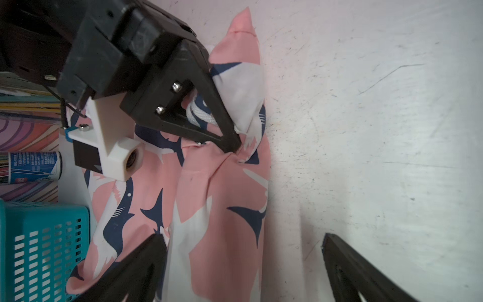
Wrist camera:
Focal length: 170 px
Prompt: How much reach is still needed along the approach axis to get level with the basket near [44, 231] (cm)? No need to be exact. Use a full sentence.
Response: Only counting the approach direction, the basket is forward of the fingertip plane by 12 cm.

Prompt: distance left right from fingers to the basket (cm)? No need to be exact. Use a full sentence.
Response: Lining my fingers up with the basket takes a sideways move of 31 cm left.

